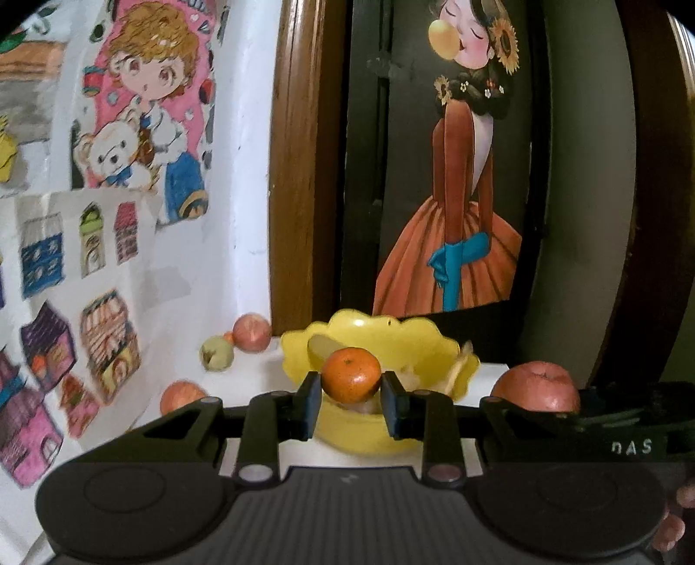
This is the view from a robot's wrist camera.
Estimate how far the small orange tangerine near 351,374 lies from the yellow scalloped bowl near 369,330 in the physical scene. Use cm. No need to be exact.
30 cm

What depth would a depth sensor at the camera report for the yellow scalloped bowl near 369,330 in cm? No need to be exact.
45 cm

What distance separates the point at 466,136 from the greenish fruit near 216,353 in cm? No need to be exact.
84 cm

